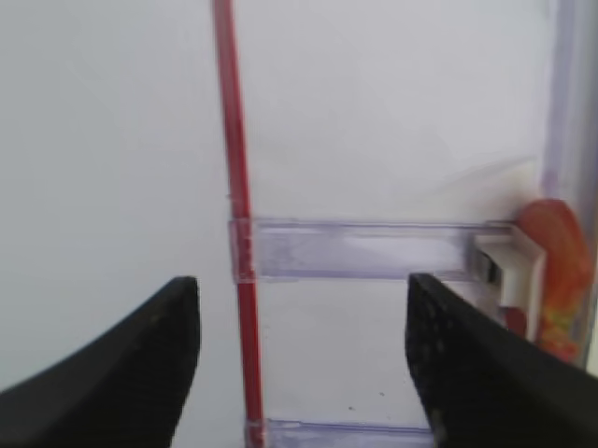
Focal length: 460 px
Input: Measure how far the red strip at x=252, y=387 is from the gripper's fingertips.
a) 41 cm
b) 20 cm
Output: b
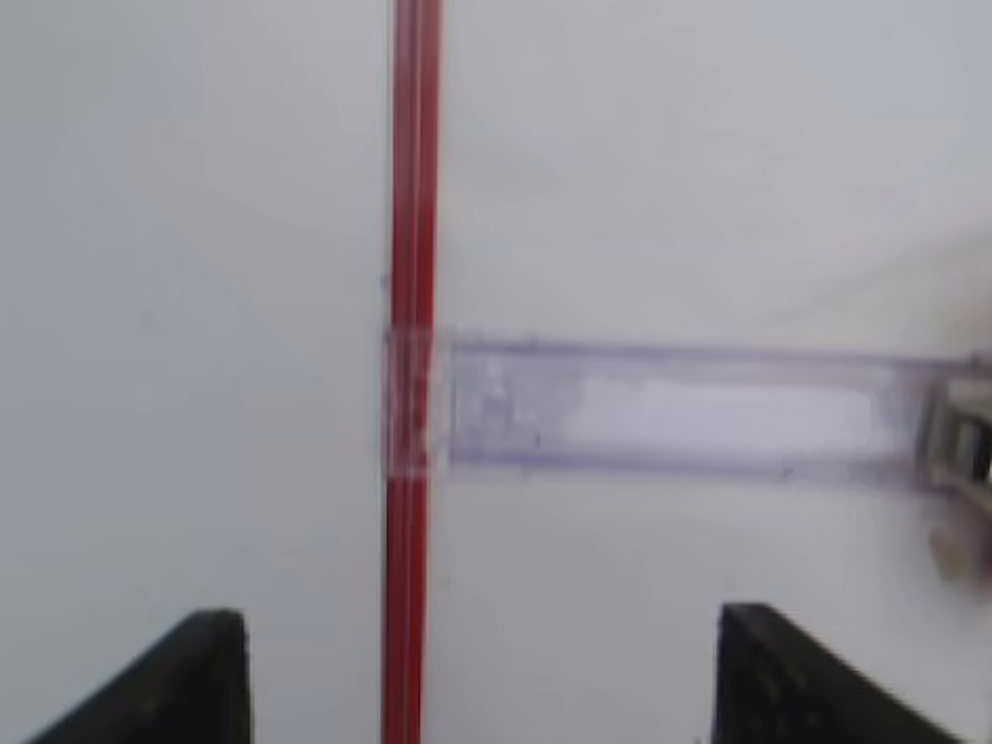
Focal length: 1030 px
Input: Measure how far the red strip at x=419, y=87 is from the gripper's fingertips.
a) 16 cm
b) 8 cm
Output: a
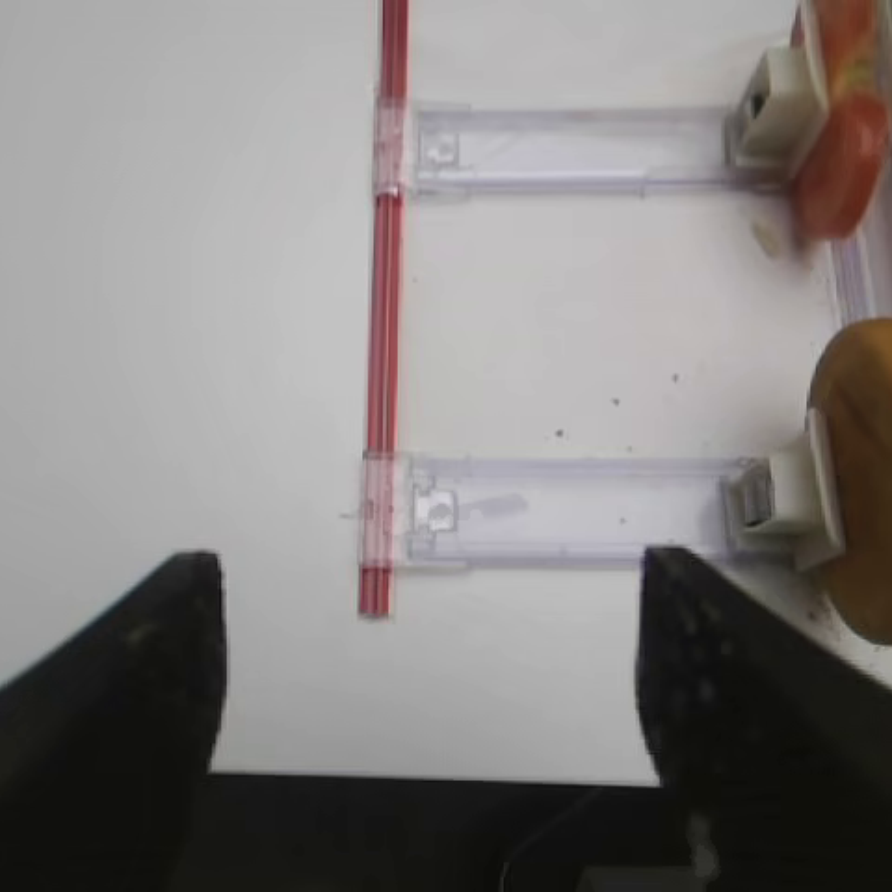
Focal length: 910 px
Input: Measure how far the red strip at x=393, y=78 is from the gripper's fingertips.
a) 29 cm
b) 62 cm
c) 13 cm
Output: a
